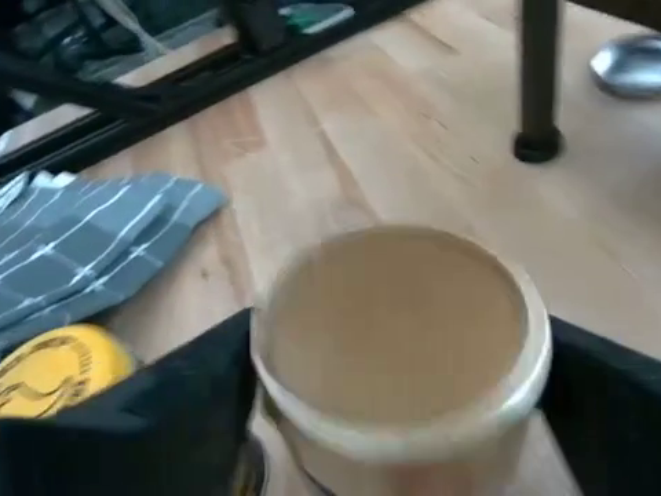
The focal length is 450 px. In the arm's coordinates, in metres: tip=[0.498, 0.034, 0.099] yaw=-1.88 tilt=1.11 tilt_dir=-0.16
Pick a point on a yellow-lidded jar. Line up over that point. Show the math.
Yellow-lidded jar: pixel (72, 363)
Going straight down, the gripper lands at: (394, 325)
Error right in the picture ≈ -0.093 m
Error up in the picture ≈ 0.002 m
Picture right, in the arm's axes = (cos(yaw), sin(yaw)) = (cos(-1.88), sin(-1.88)) = (-0.304, -0.953)
Picture up, in the arm's axes = (-sin(yaw), cos(yaw)) = (0.953, -0.304)
Move = error right · picture right + error up · picture up = -0.093 · (-0.304, -0.953) + 0.002 · (0.953, -0.304) = (0.030, 0.088) m
Goal = tip + move = (0.498, 0.034) + (0.030, 0.088) = (0.528, 0.122) m
Distance to move = √(0.030² + 0.088²) = 0.093 m
Lined up already (within 0.02 m)? 0.093 ≥ 0.02, so no
